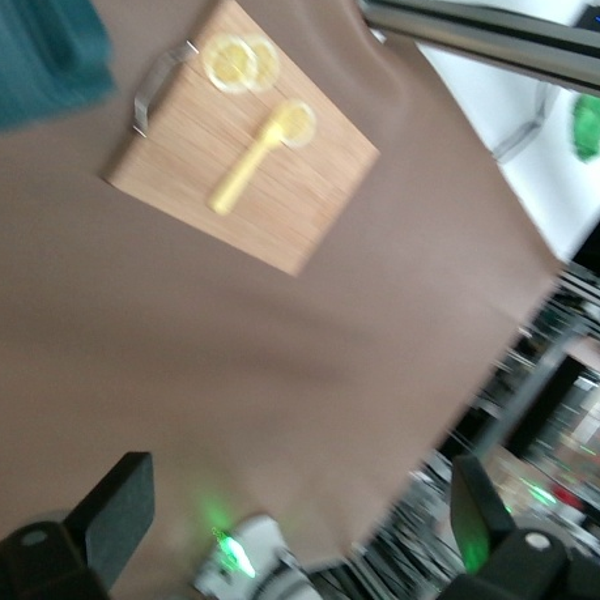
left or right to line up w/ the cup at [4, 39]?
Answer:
Left.
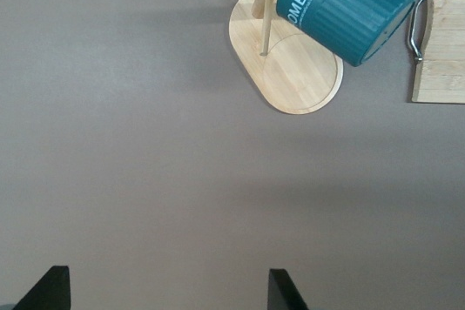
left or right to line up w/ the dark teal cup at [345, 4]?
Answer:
Right.
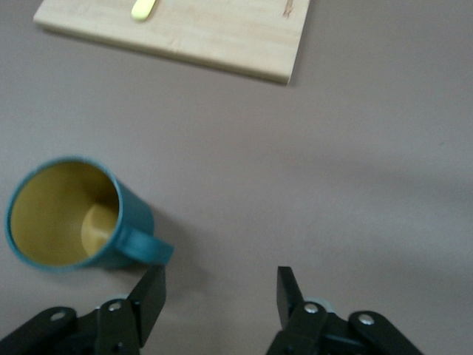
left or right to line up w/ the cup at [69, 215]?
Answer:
Left.
